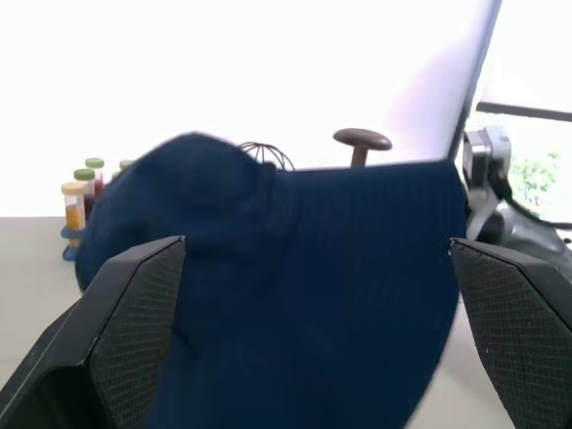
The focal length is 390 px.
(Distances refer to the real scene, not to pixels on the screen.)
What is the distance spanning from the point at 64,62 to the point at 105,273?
723 millimetres

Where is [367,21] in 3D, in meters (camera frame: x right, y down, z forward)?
(0.172, -0.409, 0.819)

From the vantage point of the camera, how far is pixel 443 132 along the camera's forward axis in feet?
3.164

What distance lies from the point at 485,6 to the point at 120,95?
0.819 meters

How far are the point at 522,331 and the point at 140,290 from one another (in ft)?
0.244

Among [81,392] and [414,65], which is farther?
[414,65]

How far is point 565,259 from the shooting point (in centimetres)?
33.4

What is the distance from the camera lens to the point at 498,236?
31.4 cm

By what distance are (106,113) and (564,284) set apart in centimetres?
77.0

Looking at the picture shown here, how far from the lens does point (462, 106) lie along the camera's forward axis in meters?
0.951

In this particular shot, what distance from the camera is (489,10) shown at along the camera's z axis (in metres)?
0.885

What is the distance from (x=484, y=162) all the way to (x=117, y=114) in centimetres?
64.4

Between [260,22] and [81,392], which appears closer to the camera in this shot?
[81,392]

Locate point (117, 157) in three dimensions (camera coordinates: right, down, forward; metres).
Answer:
(-0.327, -0.111, 0.747)

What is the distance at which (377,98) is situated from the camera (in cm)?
88.7

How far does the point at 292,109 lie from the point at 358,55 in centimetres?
18.5

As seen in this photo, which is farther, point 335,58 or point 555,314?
point 335,58

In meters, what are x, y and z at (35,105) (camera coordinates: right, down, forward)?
(-0.432, -0.190, 0.657)

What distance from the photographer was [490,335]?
85 mm

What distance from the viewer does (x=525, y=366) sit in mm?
72

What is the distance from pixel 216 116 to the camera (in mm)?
792
